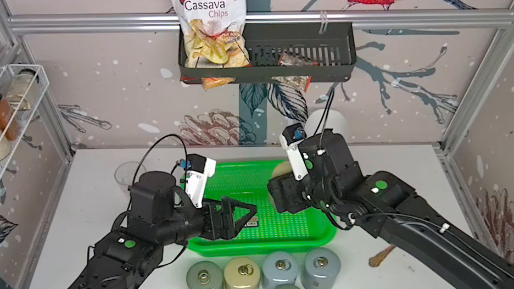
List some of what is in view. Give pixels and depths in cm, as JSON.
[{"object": "dark green tea canister", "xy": [205, 279], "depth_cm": 84.8}, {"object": "snack packet in basket", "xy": [286, 59], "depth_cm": 92.5}, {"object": "Chuba cassava chips bag", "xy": [216, 35], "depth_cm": 87.5}, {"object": "white wire spice rack", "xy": [19, 90], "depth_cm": 85.4}, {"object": "pale spice jar", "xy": [21, 92], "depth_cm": 85.1}]
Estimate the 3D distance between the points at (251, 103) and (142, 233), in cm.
66.5
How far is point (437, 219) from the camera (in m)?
0.51
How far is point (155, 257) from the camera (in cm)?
59.9
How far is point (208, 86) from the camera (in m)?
0.91
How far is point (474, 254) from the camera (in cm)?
47.2
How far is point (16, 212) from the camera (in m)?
1.00
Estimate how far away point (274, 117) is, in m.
1.21
